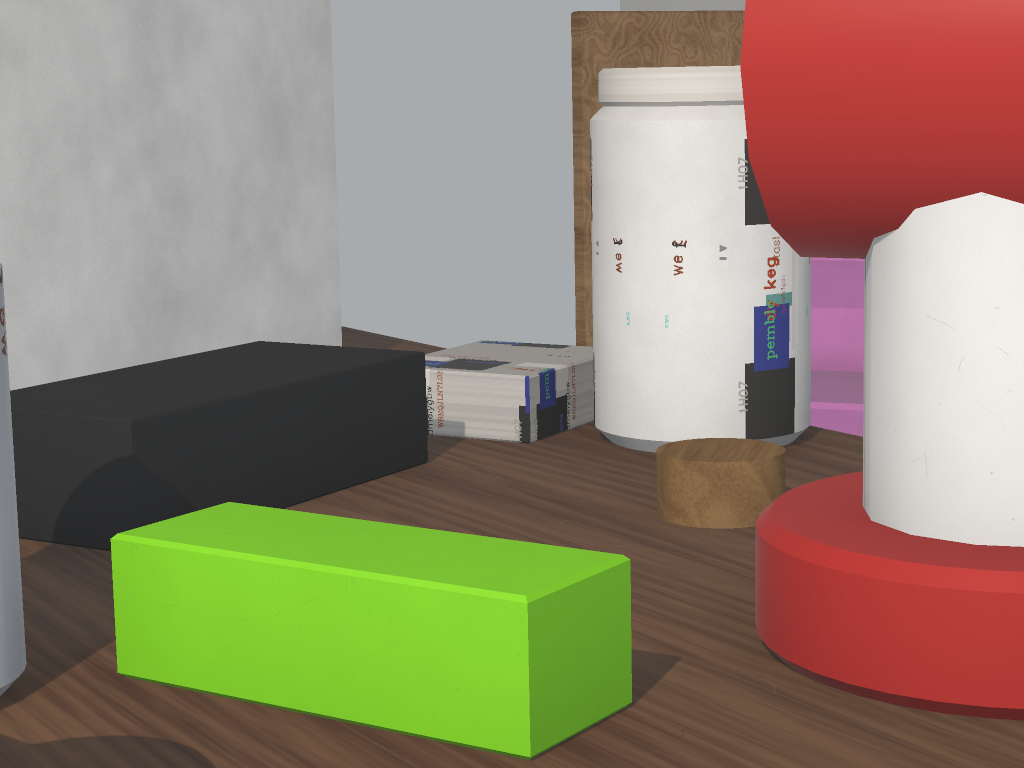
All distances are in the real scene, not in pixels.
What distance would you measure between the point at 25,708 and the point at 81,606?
93mm

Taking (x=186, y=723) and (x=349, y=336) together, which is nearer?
(x=186, y=723)

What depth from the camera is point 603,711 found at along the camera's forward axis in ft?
1.51

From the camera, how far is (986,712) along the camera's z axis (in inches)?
17.94

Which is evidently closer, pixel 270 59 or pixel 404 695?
pixel 404 695

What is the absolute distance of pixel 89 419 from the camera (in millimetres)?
632

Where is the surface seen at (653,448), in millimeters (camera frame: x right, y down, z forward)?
(55, 25, 779)

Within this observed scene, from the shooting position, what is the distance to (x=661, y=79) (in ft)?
2.47

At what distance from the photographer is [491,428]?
813 mm

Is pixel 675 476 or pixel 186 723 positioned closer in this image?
pixel 186 723

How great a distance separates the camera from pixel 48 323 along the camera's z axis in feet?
2.55

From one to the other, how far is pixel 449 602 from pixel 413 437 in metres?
0.32

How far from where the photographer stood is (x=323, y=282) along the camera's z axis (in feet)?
3.20

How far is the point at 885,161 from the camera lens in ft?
1.53

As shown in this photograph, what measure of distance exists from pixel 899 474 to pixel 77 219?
0.41 m

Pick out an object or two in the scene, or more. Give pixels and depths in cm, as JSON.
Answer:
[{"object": "box", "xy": [509, 390], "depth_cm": 80.6}, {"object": "cylinder", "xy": [718, 481], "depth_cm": 64.8}]

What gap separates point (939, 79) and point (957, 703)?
14.3 cm

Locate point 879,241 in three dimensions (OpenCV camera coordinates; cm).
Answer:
(9.1, -3.5, 49.0)
